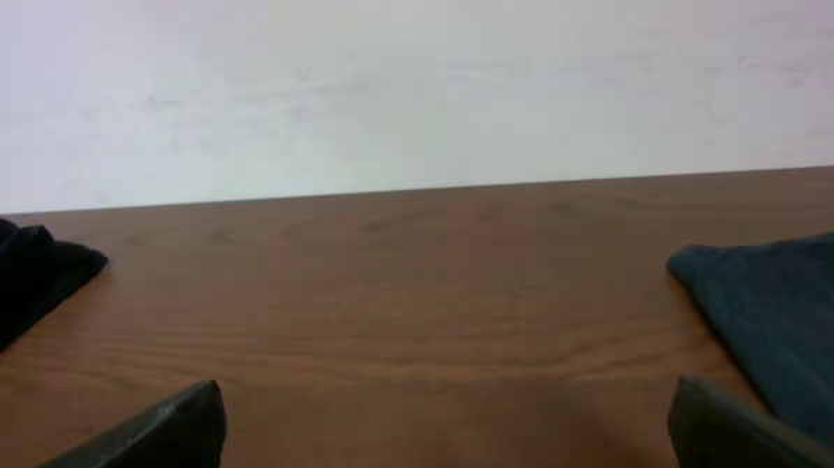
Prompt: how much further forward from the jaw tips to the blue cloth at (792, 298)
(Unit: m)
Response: Close to 0.216 meters.

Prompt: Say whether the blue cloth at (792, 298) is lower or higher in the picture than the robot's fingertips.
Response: The blue cloth at (792, 298) is higher in the picture.

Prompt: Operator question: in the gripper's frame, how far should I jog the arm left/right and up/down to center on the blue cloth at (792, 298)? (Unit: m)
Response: Move the gripper 0.256 meters right and 0.098 meters down.

